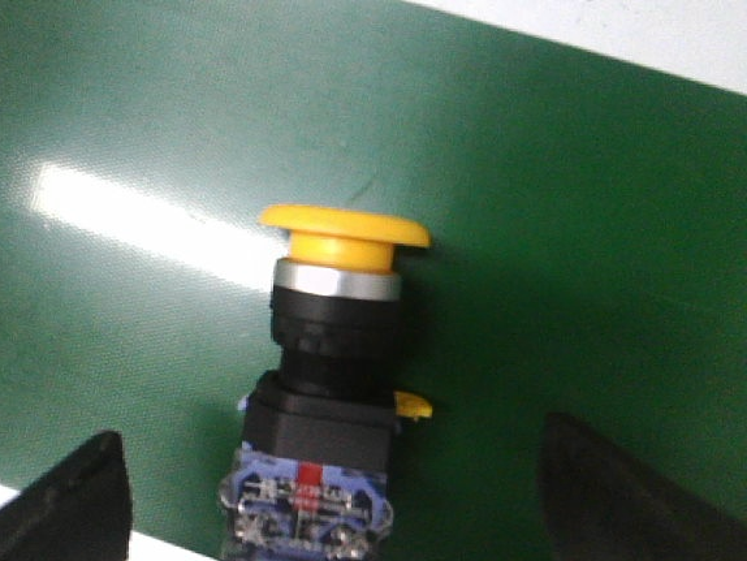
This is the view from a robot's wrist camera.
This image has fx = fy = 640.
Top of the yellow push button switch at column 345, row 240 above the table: 33 millimeters
